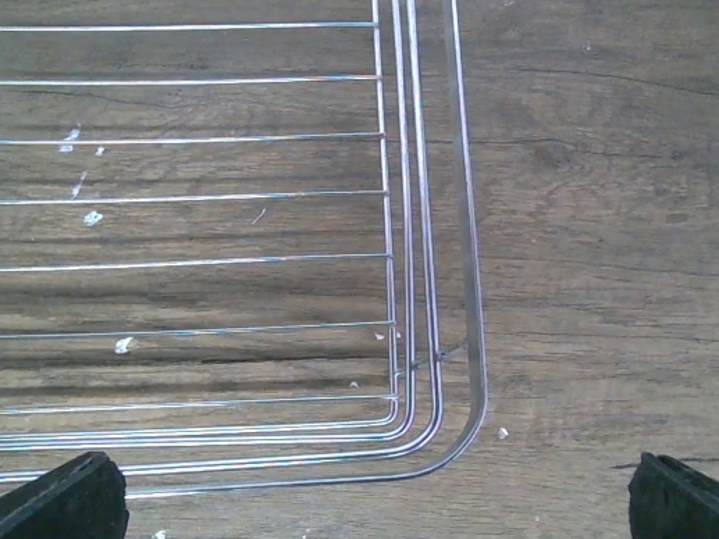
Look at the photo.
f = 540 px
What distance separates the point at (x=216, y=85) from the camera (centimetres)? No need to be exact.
29 cm
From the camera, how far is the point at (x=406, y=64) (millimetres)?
293 mm
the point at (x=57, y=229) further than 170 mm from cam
yes
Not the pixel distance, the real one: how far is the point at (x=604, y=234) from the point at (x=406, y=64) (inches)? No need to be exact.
5 in
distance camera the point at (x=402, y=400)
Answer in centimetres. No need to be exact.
24 cm
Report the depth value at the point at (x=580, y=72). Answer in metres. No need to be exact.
0.29 m
